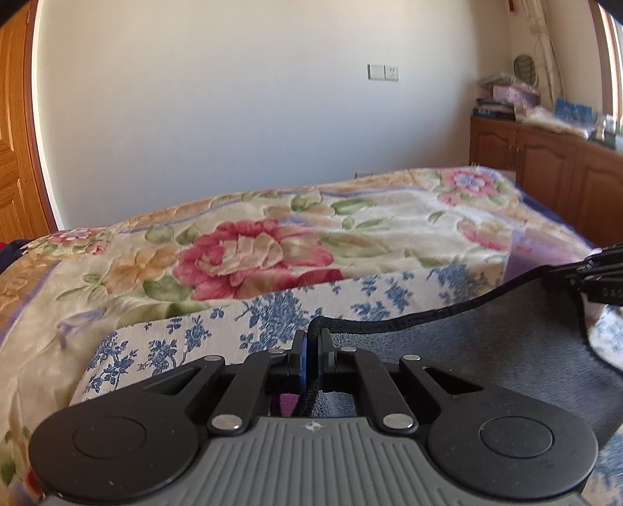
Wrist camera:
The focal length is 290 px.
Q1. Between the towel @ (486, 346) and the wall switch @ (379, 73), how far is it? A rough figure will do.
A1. 150 cm

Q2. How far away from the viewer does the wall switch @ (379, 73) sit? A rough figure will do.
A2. 122 cm

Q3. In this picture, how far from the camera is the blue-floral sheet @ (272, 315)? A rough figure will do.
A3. 31 cm

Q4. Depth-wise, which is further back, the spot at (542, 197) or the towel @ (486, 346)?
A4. the spot at (542, 197)

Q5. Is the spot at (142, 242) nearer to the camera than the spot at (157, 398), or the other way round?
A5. the spot at (157, 398)

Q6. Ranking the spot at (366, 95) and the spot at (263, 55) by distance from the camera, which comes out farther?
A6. the spot at (366, 95)

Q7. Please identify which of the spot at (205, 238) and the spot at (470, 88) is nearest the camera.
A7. the spot at (205, 238)

